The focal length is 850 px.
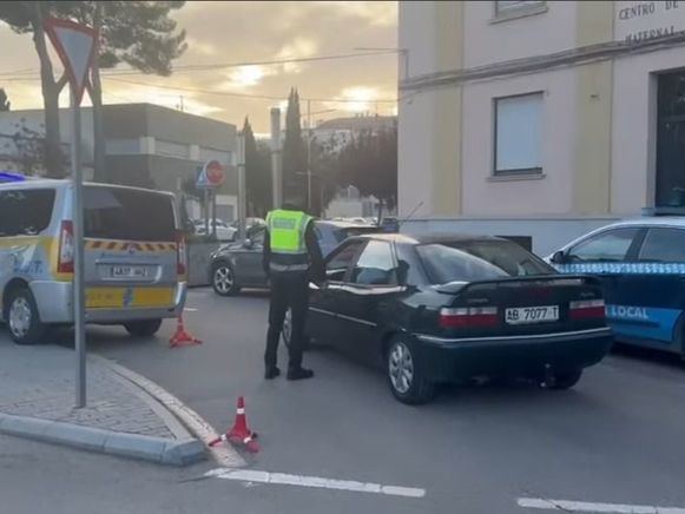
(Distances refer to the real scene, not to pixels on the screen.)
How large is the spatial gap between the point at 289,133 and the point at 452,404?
51.4 meters

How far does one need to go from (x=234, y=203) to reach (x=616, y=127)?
4819 centimetres

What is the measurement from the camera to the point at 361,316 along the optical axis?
802 centimetres

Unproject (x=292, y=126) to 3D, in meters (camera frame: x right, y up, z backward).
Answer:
(-3.40, 8.94, -58.47)

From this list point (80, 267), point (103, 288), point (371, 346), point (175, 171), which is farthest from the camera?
point (175, 171)

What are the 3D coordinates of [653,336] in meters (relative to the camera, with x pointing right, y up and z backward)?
(3.30, -0.84, -9.06)

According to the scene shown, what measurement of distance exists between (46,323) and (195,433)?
4162 millimetres

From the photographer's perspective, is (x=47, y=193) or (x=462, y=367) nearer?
(x=462, y=367)

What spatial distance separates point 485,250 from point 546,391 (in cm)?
141

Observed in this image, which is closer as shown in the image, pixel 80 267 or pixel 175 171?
pixel 80 267

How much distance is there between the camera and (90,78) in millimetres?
6779

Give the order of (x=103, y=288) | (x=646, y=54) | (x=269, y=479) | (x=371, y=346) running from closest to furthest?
(x=269, y=479) < (x=371, y=346) < (x=103, y=288) < (x=646, y=54)

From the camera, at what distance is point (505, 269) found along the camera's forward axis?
7.60 metres

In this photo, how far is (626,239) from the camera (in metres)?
9.57

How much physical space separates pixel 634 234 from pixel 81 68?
6.14 m

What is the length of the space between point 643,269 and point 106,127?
105 ft

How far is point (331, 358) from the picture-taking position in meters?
9.50

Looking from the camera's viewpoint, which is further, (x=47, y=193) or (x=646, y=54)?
(x=646, y=54)

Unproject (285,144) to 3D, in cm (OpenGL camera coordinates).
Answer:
(-374, 744, -5631)

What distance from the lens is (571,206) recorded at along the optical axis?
16.7m

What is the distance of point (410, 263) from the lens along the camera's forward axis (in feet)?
24.7

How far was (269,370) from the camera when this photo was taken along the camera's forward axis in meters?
8.43

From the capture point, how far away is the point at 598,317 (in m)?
7.35
